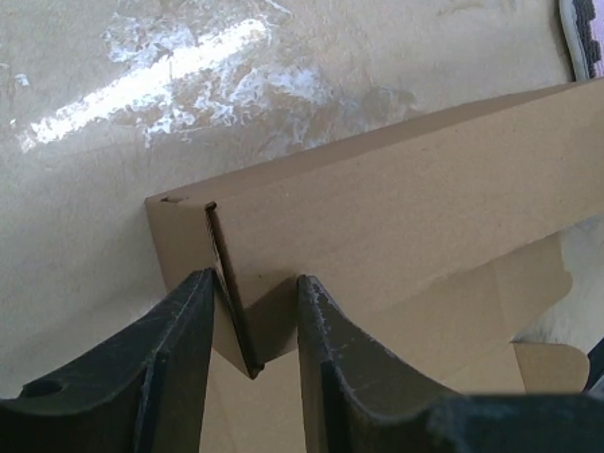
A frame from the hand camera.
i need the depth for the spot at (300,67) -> 246 mm
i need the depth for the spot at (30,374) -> 202 mm
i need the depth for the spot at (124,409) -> 64 mm
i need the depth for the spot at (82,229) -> 207 mm
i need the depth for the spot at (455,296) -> 291 mm
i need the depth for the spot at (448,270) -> 173 mm
